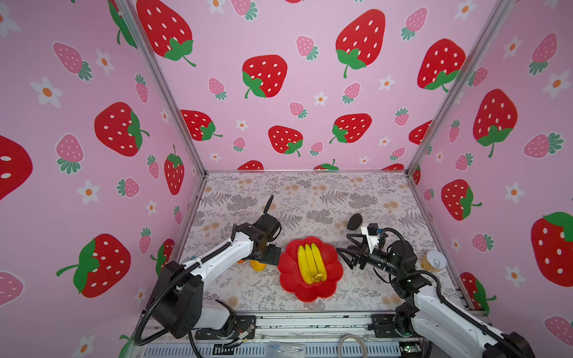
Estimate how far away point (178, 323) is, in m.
0.416
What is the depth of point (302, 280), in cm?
83.9
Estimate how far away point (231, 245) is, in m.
0.546
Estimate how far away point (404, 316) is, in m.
0.660
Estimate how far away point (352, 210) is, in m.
1.077
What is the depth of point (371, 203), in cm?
110.2
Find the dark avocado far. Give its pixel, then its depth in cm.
(355, 221), 99.5 cm
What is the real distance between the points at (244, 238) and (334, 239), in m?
0.514
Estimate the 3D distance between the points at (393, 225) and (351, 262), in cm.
43.4
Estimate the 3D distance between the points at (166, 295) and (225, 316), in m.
0.241
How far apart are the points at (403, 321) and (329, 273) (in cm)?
28.4
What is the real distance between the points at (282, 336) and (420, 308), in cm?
44.7
